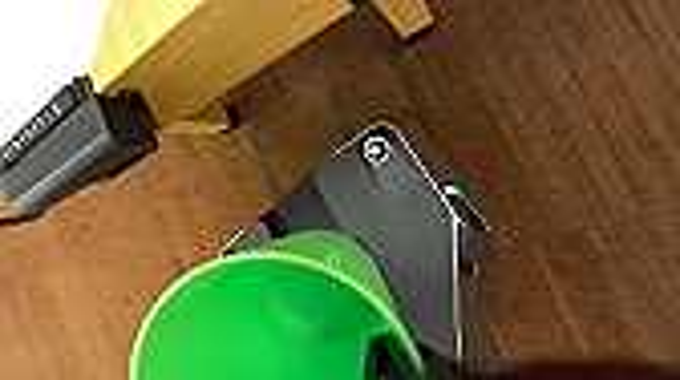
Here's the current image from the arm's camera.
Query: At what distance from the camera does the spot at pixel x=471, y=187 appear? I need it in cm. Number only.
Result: 94.4
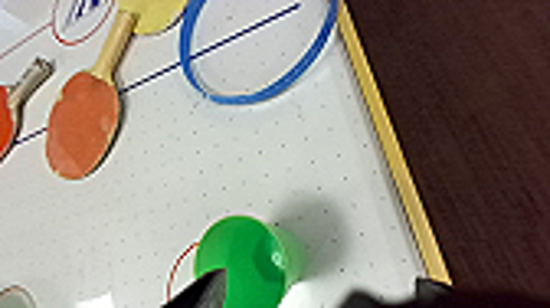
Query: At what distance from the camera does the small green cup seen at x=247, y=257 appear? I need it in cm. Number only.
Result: 28.7
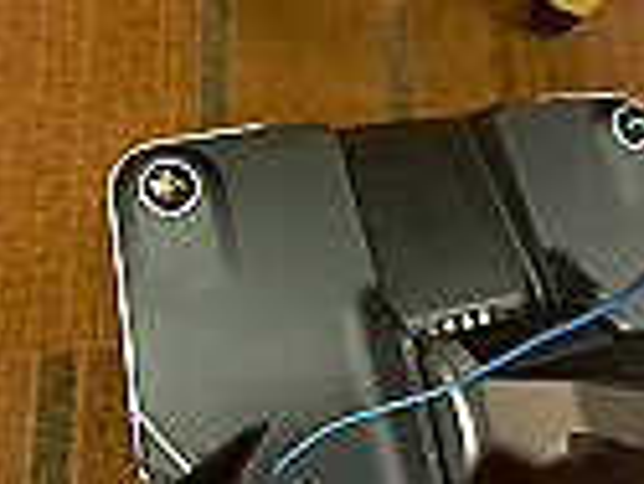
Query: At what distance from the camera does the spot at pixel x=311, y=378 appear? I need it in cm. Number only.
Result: 40.5
